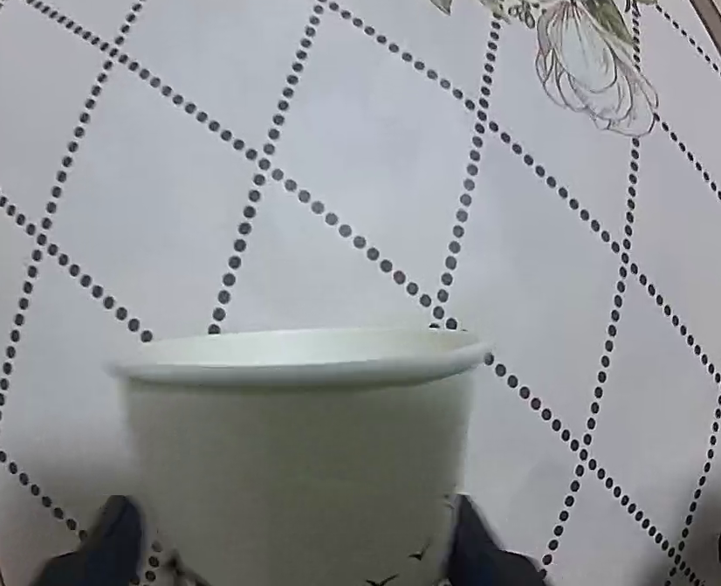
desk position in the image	<284, 119>
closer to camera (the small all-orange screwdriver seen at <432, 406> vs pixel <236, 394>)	Not found.
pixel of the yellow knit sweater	Not in this picture.
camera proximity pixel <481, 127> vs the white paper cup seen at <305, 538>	The white paper cup seen at <305, 538>.
